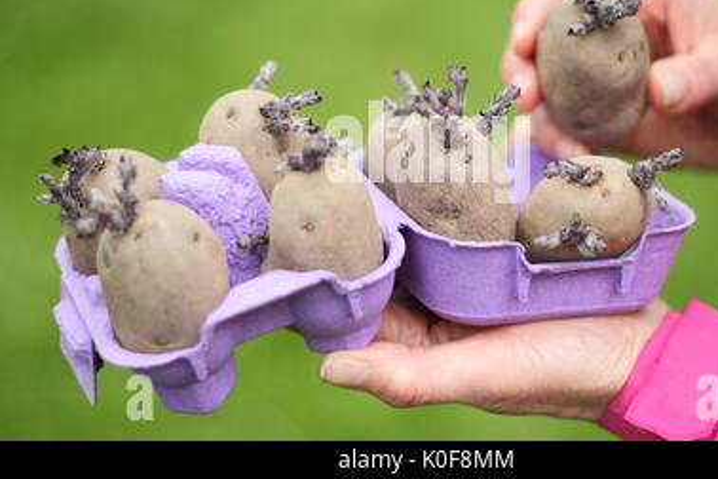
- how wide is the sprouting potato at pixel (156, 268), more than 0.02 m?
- Yes.
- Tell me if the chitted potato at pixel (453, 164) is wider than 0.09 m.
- No.
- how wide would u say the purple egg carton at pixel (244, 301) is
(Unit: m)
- About 0.101 m.
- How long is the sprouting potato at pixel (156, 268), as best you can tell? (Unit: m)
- About 0.076 m.
